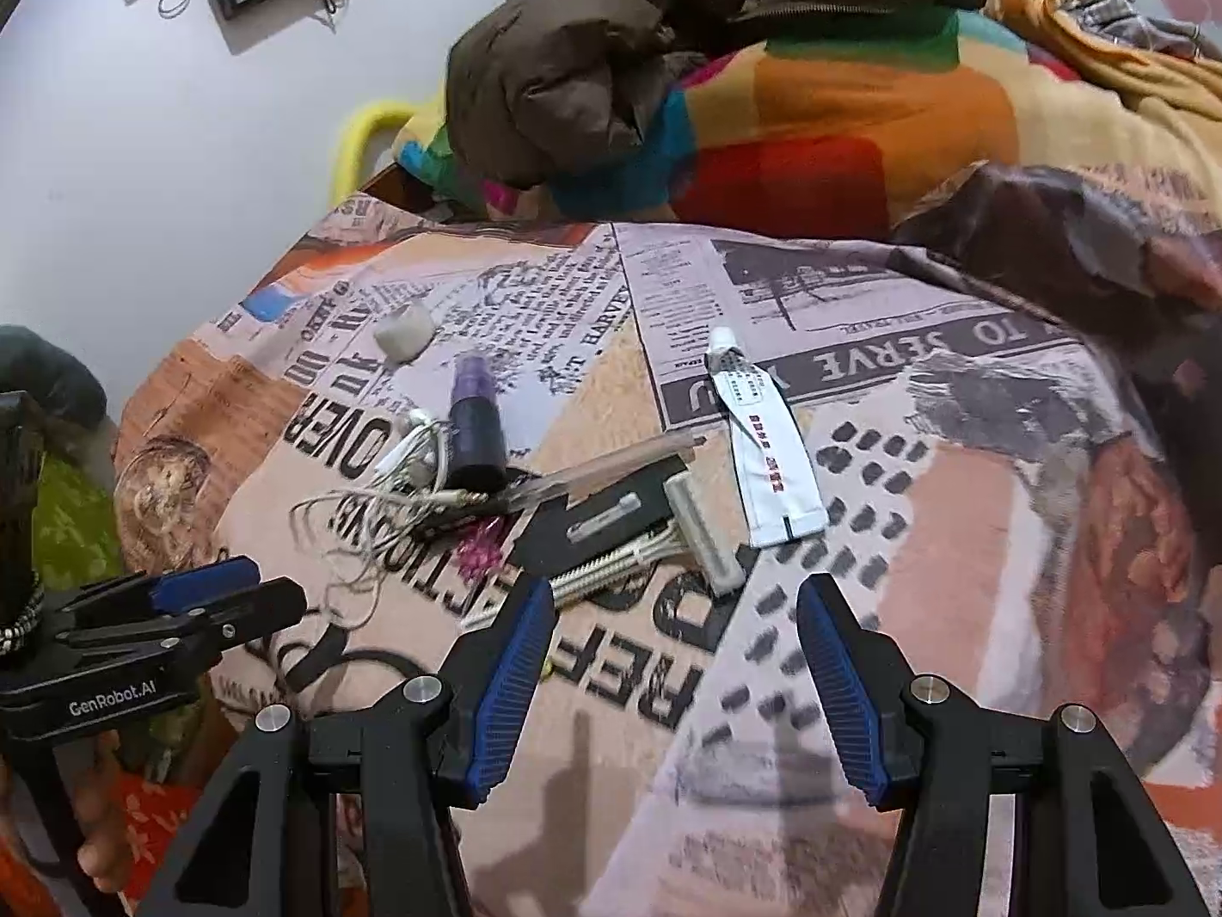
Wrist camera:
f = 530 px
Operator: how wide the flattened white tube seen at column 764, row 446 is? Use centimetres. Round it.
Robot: 3 cm.
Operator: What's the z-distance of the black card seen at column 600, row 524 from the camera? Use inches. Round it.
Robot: 8 in.
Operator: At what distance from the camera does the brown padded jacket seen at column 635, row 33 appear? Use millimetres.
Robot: 281 mm.
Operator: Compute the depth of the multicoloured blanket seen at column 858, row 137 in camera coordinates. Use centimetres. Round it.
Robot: 30 cm.
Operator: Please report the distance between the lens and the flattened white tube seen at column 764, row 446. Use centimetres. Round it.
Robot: 20 cm.
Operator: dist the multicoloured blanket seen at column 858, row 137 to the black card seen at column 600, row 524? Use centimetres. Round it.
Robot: 30 cm.
